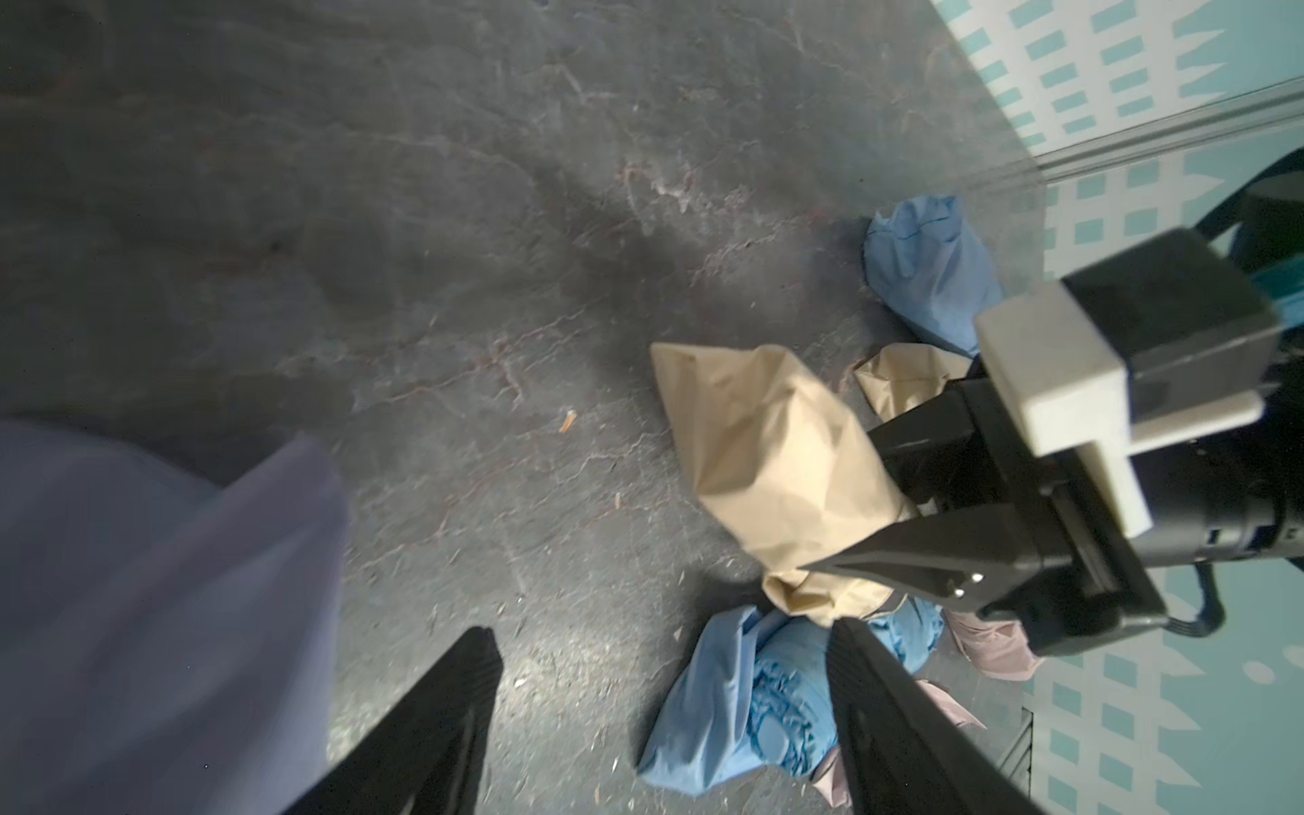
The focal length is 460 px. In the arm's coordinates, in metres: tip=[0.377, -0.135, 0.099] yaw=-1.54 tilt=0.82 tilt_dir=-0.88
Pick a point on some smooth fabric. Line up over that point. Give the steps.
Smooth fabric: at (930, 269)
Where the gripper would land: (503, 551)
Error right in the image ≈ 0.250 m
Error up in the image ≈ 0.122 m
Image right, in the arm's axes = (cos(yaw), sin(yaw)) = (cos(-1.54), sin(-1.54)) = (0.031, -1.000)
Image up, in the arm's axes = (-sin(yaw), cos(yaw)) = (1.000, 0.031)
Move = error right × image right + error up × image up = 0.250 × (0.031, -1.000) + 0.122 × (1.000, 0.031) = (0.130, -0.246) m
New position = tip + move = (0.377, -0.135) + (0.130, -0.246) = (0.507, -0.381) m
Length of the move = √(0.130² + (-0.246)²) = 0.278 m
Lined up before the move (within 0.02 m)? 0.278 ≥ 0.02, so no
